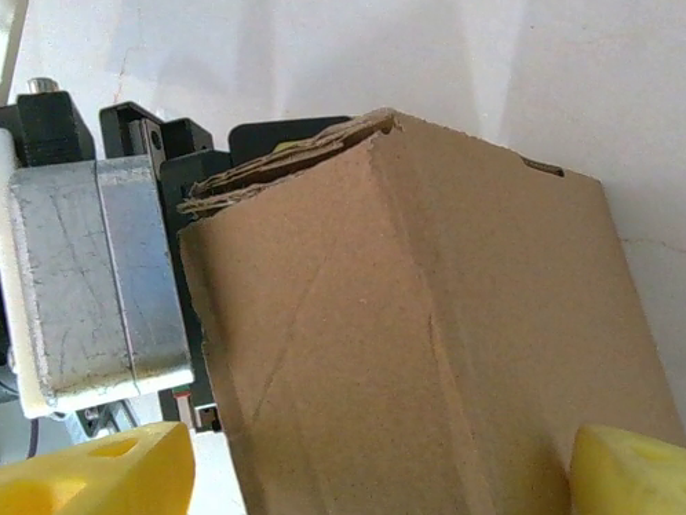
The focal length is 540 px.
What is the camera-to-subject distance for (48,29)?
1.703ft

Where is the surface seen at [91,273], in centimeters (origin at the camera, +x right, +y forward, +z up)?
(-4.8, 10.6, -0.3)

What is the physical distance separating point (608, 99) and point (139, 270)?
0.178 meters

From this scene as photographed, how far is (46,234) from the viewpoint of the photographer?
10.5 cm

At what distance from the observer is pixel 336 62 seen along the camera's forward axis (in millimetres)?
286

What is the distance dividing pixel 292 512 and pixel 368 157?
6.4 centimetres

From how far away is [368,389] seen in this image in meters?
0.087

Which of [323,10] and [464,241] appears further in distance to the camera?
[323,10]

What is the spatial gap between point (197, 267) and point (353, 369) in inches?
1.69

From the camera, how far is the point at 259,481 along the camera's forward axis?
0.101 meters

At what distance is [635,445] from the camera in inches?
3.14

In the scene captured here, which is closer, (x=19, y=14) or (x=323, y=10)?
(x=323, y=10)

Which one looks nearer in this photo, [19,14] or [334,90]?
[334,90]

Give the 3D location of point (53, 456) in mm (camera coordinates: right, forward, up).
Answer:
(-42, 80, -29)

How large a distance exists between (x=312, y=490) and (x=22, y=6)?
25.85 inches

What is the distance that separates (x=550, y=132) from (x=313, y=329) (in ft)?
0.531

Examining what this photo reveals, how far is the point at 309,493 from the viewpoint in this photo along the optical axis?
0.095 m

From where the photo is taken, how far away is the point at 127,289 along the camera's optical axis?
10.7cm

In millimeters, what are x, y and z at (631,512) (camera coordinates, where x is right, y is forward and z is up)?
(40, 71, -35)

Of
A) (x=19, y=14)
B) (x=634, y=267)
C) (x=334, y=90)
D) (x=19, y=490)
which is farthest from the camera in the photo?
(x=19, y=14)

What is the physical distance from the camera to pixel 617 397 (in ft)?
0.436

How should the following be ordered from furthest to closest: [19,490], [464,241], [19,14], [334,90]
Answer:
[19,14], [334,90], [464,241], [19,490]

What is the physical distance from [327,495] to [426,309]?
38mm
